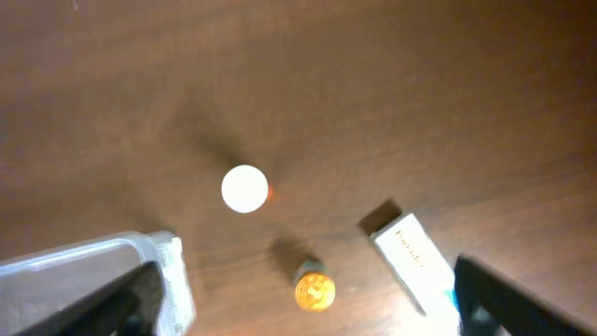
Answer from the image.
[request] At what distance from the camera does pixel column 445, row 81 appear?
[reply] ~37.8 centimeters
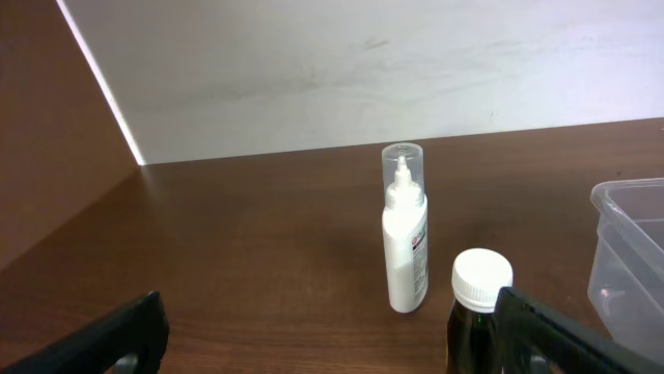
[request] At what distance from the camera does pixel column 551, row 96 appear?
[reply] ~55.2 centimeters
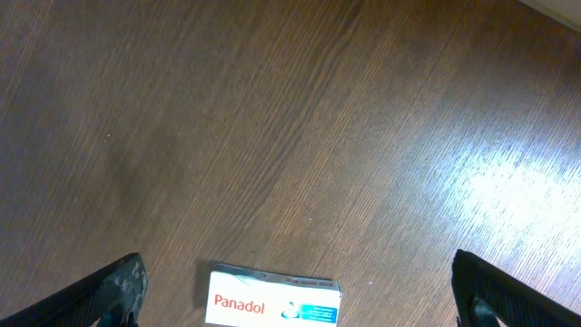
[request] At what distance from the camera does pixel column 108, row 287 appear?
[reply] ~7.0 centimeters
